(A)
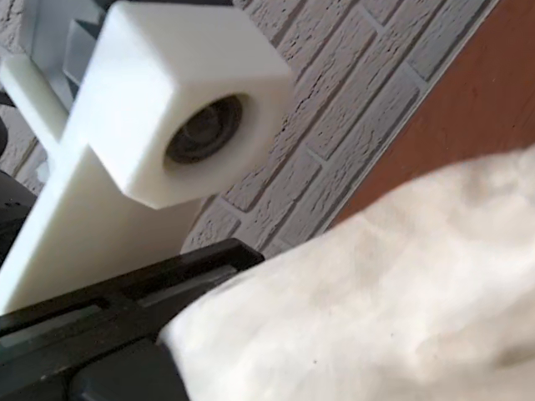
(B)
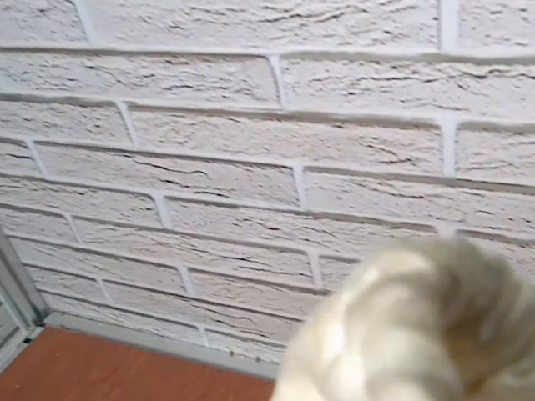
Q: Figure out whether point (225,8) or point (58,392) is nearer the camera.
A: Point (225,8)
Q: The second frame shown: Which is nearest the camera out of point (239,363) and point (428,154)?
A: Point (428,154)
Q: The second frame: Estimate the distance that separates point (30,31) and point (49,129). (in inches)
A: About 4.0 in
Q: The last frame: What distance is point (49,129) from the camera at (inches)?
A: About 25.5 in
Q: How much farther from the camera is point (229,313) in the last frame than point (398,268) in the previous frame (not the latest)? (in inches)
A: 23.3 in
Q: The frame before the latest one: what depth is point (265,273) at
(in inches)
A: About 4.5 in
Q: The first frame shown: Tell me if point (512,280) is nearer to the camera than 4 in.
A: Yes
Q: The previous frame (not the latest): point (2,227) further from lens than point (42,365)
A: Yes
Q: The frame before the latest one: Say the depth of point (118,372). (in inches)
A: About 5.2 in
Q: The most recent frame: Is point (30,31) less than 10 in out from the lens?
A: No
